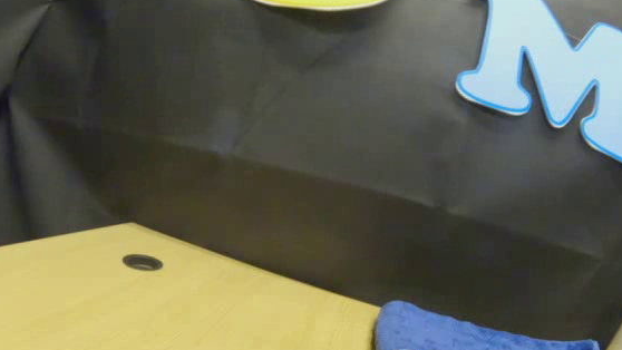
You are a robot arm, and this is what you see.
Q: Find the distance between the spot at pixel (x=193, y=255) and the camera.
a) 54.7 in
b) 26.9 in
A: b
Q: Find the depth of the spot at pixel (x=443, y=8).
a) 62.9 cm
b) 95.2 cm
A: a
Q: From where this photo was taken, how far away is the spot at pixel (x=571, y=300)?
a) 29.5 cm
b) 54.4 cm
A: b
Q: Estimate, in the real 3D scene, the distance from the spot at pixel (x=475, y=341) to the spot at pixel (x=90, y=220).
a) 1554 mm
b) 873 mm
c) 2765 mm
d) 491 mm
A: b
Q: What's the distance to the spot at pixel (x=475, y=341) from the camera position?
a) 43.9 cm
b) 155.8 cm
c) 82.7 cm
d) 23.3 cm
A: a
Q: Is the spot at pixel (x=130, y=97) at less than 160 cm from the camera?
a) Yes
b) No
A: a
